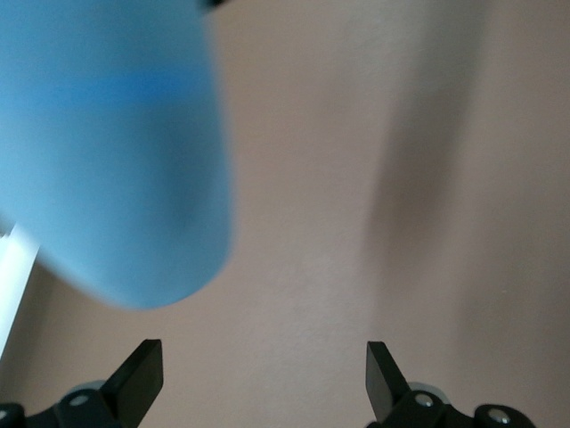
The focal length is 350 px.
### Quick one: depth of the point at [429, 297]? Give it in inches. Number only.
14.3

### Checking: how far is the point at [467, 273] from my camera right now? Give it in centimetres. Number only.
35.5

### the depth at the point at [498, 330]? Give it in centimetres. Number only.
33.9

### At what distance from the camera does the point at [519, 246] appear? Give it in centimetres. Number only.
34.4

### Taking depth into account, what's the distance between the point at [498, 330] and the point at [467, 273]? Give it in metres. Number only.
0.061

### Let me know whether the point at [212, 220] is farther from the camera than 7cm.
yes

